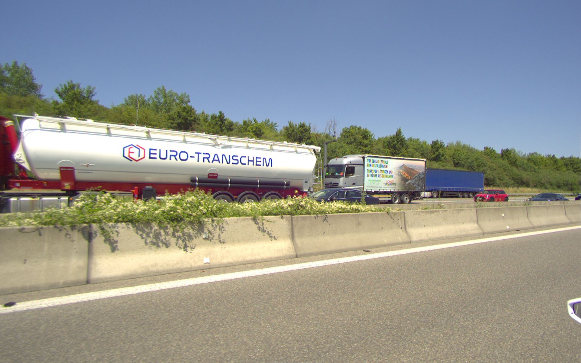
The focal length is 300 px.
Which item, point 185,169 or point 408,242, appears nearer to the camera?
point 408,242

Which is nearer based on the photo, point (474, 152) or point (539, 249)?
point (539, 249)

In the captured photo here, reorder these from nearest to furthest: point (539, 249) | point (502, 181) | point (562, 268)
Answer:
point (562, 268) → point (539, 249) → point (502, 181)

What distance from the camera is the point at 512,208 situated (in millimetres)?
11190

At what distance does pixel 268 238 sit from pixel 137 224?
2.35 m

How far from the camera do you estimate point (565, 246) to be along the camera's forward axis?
7468 millimetres

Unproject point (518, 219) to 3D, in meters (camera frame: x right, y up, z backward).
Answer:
(8.42, -1.28, -11.12)

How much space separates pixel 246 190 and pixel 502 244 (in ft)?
35.7

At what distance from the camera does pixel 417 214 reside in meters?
8.39

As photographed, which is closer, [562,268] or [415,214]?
[562,268]

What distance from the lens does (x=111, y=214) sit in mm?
4728

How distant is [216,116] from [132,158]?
30975 mm

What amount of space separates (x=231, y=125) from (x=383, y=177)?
30.9m

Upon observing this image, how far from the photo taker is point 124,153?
11961 mm

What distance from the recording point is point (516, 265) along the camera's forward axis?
5.70 m

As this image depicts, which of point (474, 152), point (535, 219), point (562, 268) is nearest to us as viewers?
point (562, 268)

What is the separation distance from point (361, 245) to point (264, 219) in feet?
8.24

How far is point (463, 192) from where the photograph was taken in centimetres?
4433

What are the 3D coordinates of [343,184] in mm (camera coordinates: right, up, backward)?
(3853, -69, -22797)

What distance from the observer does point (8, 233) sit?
3978 millimetres

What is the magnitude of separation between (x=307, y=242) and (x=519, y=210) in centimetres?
977

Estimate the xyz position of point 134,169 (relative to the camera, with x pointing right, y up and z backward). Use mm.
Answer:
(-6536, 568, -12316)

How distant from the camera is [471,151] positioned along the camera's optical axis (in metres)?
73.5
